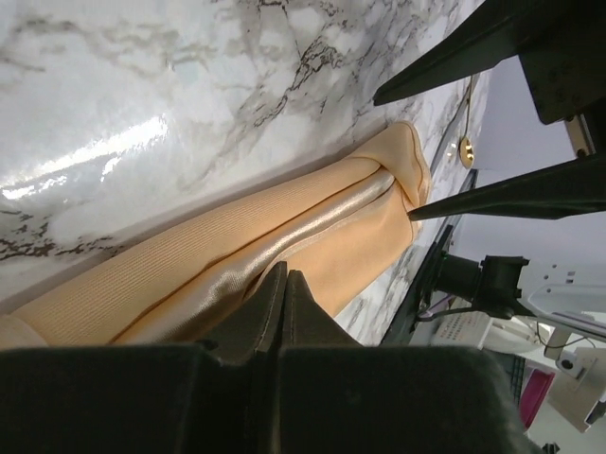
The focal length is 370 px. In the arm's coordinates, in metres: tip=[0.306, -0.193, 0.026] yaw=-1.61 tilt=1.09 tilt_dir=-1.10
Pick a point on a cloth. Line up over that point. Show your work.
Cloth: at (335, 222)
Where the gripper would land: (264, 270)
Gap right in the picture ≈ 0.035 m
Gap up in the picture ≈ 0.011 m
Picture right, in the arm's axes = (cos(yaw), sin(yaw)) = (cos(-1.61), sin(-1.61)) = (-0.039, -0.999)
Picture up, in the arm's axes = (-sin(yaw), cos(yaw)) = (0.999, -0.039)
Move = gap right * picture right + gap up * picture up = 0.035 * (-0.039, -0.999) + 0.011 * (0.999, -0.039) = (0.010, -0.035) m
Target = tip + move = (0.306, -0.193) + (0.010, -0.035) = (0.316, -0.228) m
Distance to move = sqrt(0.010^2 + (-0.035)^2) = 0.036 m
Lined up already (within 0.02 m)? 0.036 >= 0.02, so no
